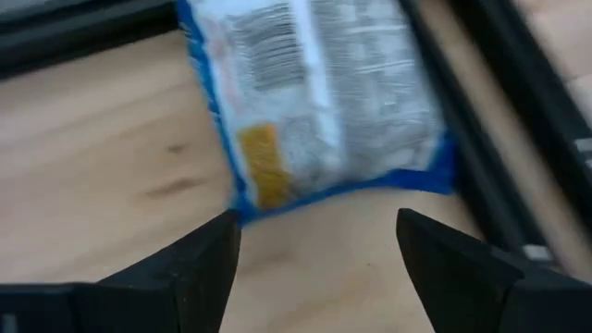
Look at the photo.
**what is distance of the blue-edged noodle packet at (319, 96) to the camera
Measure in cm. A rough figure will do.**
Estimated at 13 centimetres.

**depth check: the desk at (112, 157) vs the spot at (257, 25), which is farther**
the desk at (112, 157)

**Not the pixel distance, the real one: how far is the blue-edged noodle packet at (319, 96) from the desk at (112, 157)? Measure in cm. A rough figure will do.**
roughly 12 centimetres

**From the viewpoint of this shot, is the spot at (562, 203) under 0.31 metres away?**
Yes.

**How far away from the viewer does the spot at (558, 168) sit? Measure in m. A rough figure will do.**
About 0.17 metres from the camera.

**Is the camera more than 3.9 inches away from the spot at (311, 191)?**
Yes.

